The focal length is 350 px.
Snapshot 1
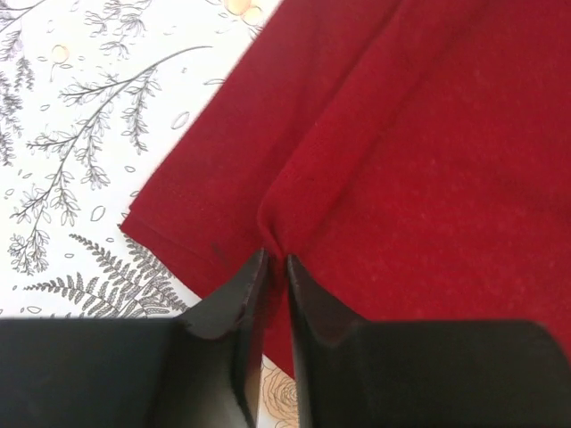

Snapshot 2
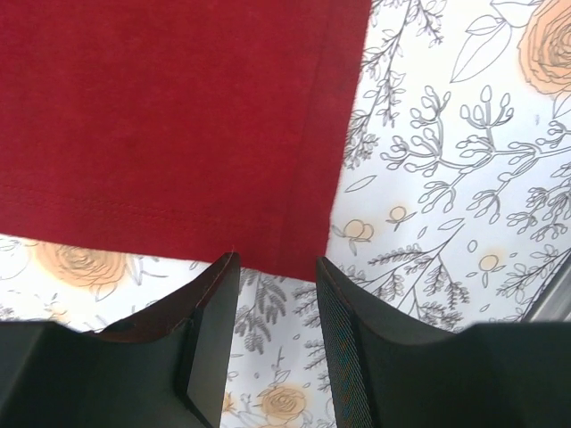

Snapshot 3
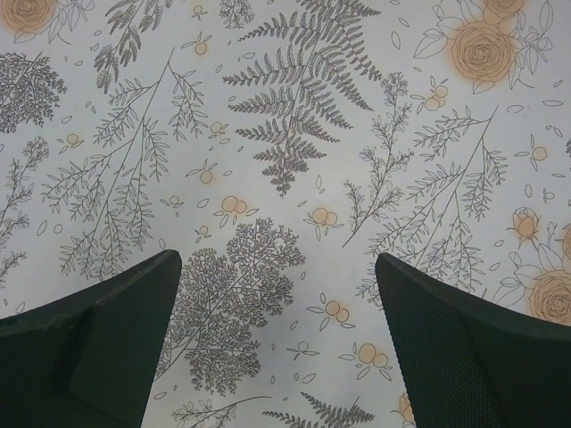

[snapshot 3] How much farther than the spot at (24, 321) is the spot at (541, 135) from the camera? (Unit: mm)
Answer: About 153 mm
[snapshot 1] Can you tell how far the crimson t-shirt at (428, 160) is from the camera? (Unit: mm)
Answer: About 164 mm
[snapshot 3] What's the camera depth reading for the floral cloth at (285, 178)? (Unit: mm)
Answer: About 232 mm
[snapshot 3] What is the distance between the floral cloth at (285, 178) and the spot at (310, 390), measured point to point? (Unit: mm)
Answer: About 140 mm
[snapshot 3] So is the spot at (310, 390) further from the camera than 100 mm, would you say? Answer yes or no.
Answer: Yes
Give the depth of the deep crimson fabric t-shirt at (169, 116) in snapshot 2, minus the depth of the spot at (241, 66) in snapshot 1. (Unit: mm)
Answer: -29 mm
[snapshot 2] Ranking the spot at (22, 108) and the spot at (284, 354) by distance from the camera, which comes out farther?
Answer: The spot at (284, 354)
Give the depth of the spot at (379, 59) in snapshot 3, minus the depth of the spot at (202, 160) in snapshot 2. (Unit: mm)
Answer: 88 mm
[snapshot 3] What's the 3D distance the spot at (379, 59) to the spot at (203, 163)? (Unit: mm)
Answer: About 137 mm
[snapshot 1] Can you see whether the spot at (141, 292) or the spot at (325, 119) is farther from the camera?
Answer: The spot at (141, 292)
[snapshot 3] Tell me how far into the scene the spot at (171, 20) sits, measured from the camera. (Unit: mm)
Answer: About 238 mm
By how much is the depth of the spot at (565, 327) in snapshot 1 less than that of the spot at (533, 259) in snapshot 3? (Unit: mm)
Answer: 58 mm
